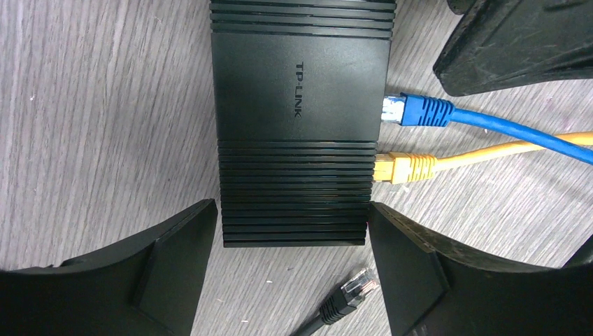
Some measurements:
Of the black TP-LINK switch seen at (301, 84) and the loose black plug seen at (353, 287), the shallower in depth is the black TP-LINK switch.
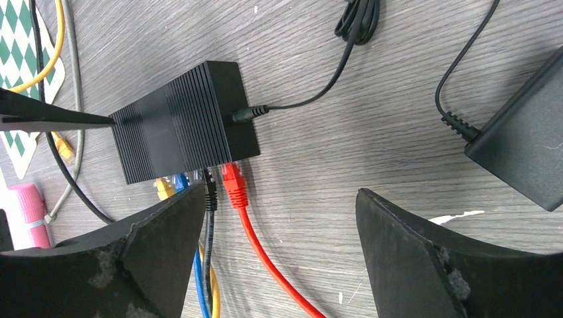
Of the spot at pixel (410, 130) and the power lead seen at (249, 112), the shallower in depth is the spot at pixel (410, 130).
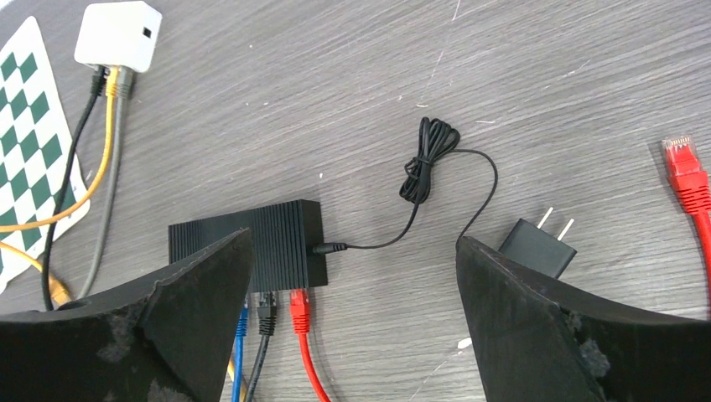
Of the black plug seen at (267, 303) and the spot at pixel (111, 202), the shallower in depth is the black plug seen at (267, 303).
